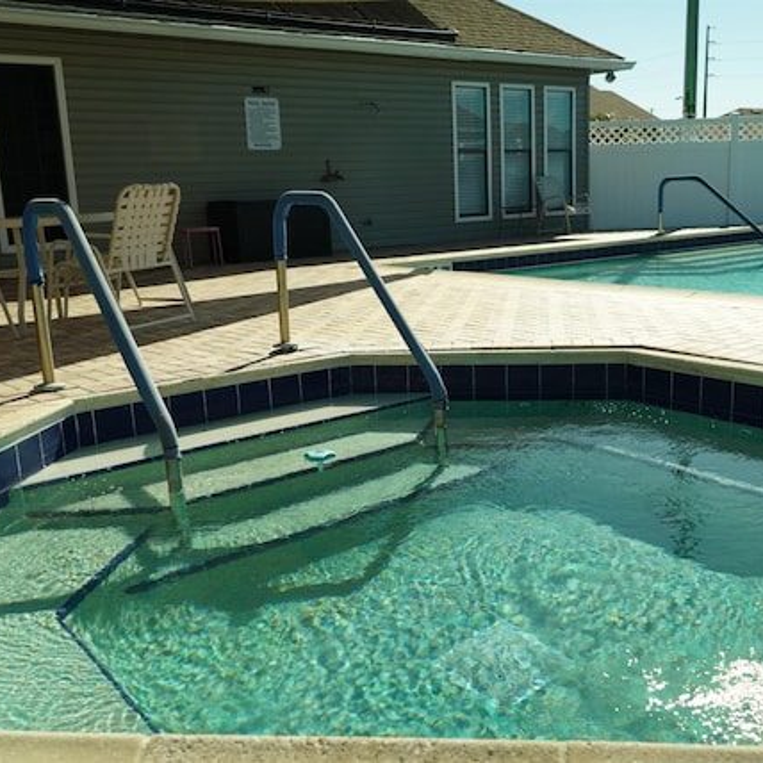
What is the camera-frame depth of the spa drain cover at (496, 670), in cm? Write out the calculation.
Edge pixels: (440, 660), (567, 663)
Physical size across the view ~ 33.2 cm
Size in pixels = sqrt((567 - 440)**2 + (663 - 660)**2) = 127 px
Focal length ~ 870 px
Distance from the camera = focal length * physical size / size in pixels = 870 * 33.2 / 127 = 227.4 cm
